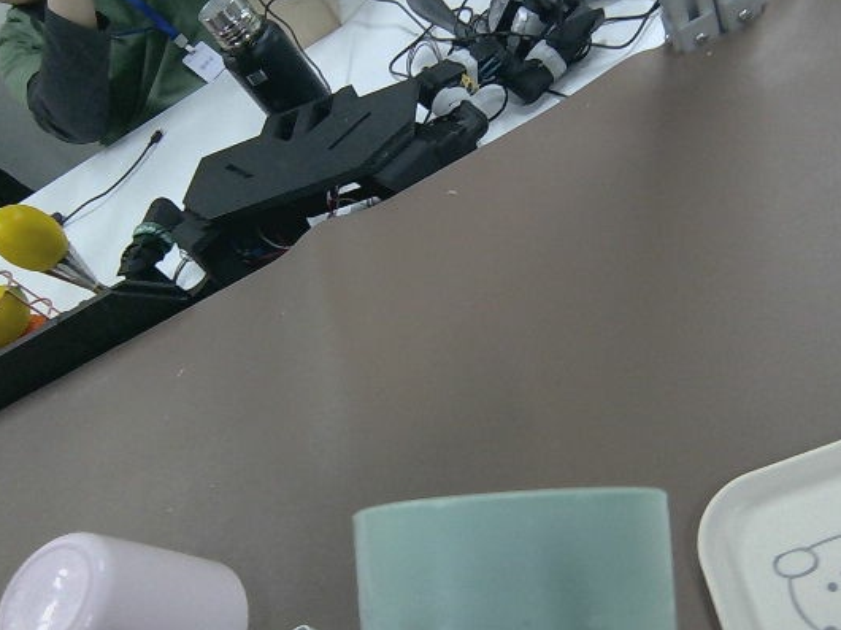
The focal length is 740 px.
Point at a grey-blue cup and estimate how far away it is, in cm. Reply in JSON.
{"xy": [508, 599], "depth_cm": 11.9}
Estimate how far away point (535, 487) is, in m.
0.406
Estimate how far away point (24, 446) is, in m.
0.667
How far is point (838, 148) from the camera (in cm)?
44.2
